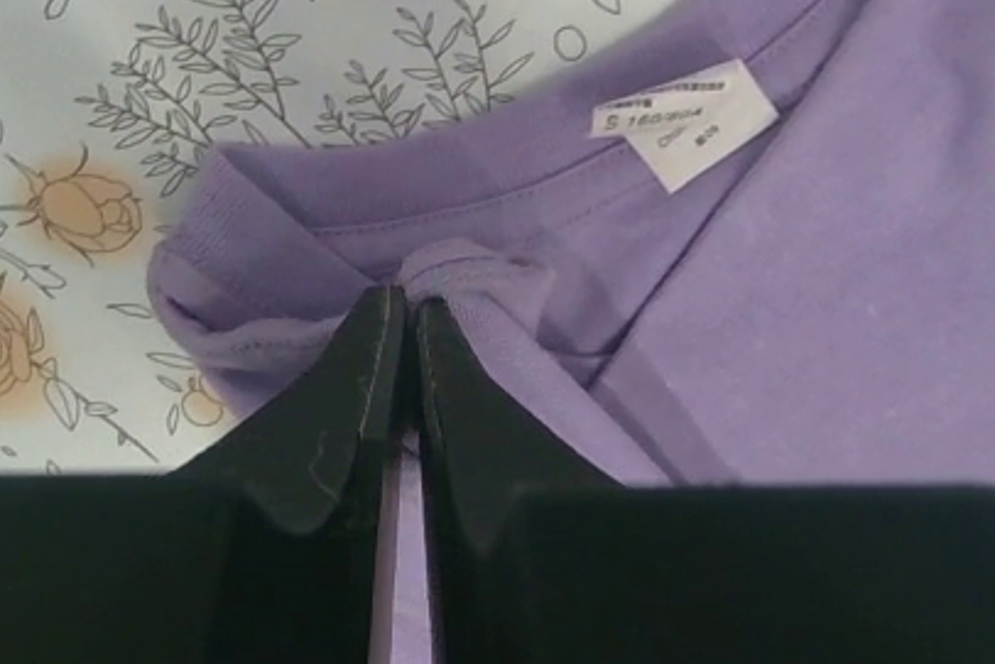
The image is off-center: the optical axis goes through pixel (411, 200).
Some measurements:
Where in 3D space is the white label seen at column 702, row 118, relative to the camera? Use the camera axes x forward, y left, z up and give the answer in m.
0.174, -0.053, 0.015
